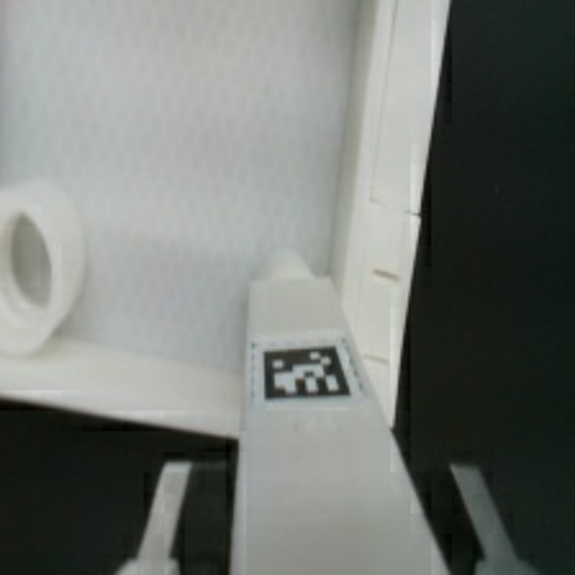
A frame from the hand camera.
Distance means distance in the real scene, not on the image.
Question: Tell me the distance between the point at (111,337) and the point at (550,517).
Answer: around 0.235 meters

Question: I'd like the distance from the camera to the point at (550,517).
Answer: around 0.225 meters

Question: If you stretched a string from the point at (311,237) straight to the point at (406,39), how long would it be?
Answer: around 0.061 meters

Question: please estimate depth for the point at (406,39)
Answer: around 0.156 meters

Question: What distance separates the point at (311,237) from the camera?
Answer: around 0.186 meters

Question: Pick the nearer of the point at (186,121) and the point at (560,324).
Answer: the point at (186,121)

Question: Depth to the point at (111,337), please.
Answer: around 0.177 meters

